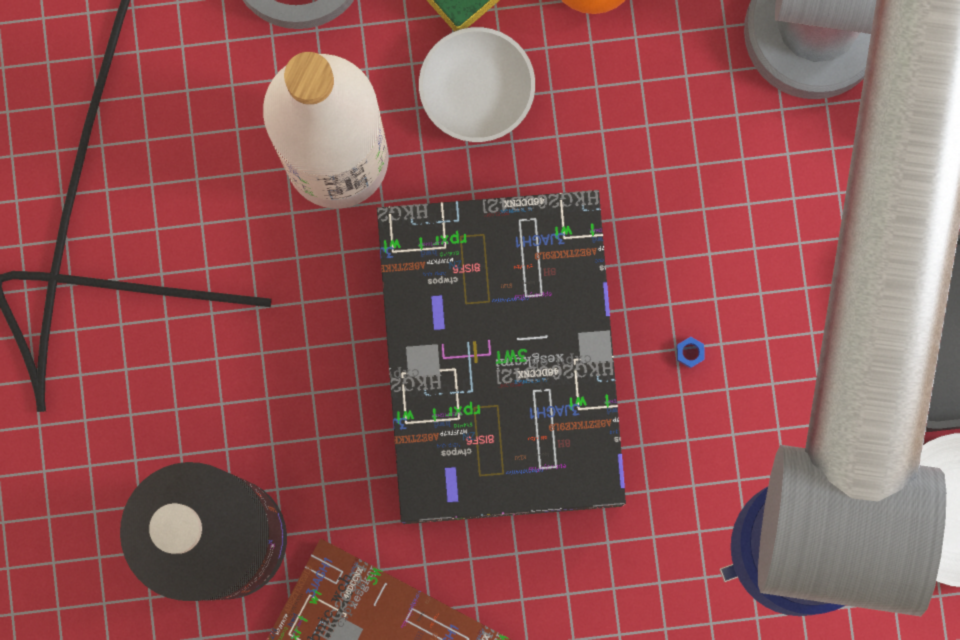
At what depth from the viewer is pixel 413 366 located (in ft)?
5.896

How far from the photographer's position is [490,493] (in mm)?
1788

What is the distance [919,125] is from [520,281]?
57.3cm

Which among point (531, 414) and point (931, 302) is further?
point (531, 414)

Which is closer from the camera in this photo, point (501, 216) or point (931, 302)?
point (931, 302)

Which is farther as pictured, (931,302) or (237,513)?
(237,513)

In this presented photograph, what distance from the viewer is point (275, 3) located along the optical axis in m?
1.867

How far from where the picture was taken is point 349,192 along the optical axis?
71.42 inches

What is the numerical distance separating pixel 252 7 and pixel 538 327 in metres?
0.321

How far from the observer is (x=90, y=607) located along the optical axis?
1.845 metres

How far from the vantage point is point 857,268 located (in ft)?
4.234

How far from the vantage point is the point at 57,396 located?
186.1 centimetres

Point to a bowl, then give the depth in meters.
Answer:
(477, 84), 1.881 meters

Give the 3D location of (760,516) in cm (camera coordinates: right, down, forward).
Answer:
(15.9, 11.2, 145.0)

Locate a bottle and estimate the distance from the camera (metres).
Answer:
[327, 129], 1.654 metres

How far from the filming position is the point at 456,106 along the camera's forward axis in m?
1.879

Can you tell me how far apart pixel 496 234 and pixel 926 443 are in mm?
342

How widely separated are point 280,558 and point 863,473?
0.628 metres

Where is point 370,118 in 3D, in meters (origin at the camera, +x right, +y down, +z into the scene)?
(-0.072, -0.133, 1.685)
